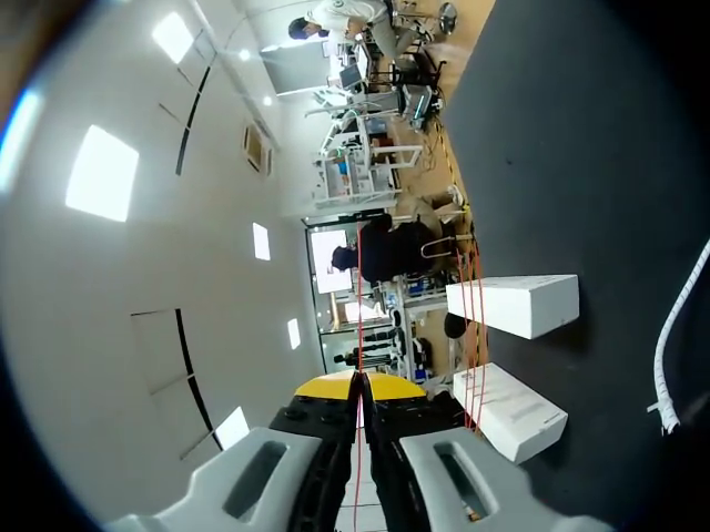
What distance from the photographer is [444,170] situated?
7.369 feet

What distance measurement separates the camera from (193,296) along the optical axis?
1818 millimetres

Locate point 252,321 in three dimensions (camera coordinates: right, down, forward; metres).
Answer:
(-1.538, 0.719, 3.010)

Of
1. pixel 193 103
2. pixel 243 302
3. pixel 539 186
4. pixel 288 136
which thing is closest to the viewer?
pixel 539 186

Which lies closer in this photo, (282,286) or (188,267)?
(188,267)

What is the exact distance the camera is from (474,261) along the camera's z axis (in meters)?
1.99

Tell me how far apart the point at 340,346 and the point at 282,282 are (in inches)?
104.42

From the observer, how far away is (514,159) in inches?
12.30

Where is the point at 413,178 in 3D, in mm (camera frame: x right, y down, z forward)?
(832, -1469, 3458)

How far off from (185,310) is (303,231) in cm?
461.9

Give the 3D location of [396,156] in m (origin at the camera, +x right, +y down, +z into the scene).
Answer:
(0.678, -2.178, 4.041)

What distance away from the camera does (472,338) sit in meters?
2.17

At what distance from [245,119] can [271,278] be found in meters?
2.91

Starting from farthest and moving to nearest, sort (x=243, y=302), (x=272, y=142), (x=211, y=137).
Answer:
1. (x=272, y=142)
2. (x=243, y=302)
3. (x=211, y=137)

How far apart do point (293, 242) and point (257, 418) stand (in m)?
4.06

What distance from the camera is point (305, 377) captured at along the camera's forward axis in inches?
195.12

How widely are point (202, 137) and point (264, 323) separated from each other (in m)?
2.83

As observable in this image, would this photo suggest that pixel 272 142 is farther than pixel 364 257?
Yes

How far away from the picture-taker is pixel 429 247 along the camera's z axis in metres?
1.60

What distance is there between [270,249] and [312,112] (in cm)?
251.7

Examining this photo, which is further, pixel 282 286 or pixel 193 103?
pixel 282 286

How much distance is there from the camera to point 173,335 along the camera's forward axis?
4.698 ft

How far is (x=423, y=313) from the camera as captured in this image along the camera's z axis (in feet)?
12.72
